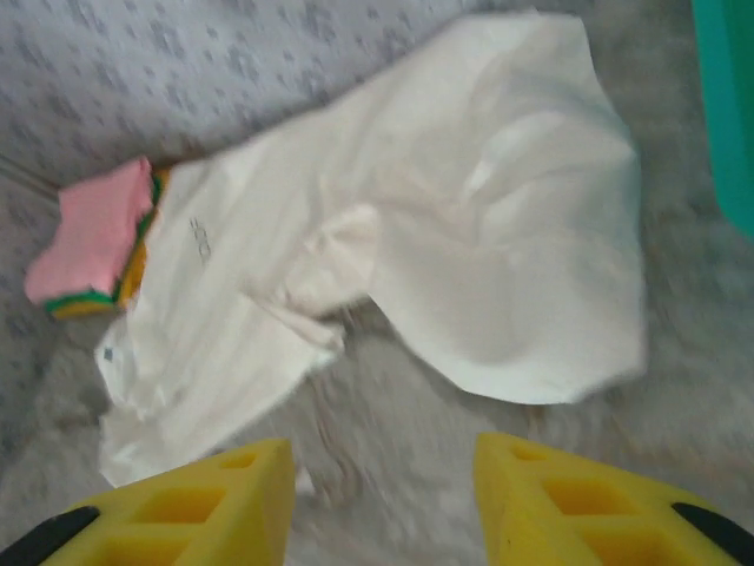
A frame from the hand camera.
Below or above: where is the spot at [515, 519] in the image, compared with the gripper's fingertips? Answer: Below.
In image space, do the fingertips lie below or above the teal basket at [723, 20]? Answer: Below.
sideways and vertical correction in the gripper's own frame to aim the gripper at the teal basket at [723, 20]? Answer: 17.8 centimeters right, then 9.4 centimeters up.
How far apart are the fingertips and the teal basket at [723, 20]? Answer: Approximately 28.4 centimeters.
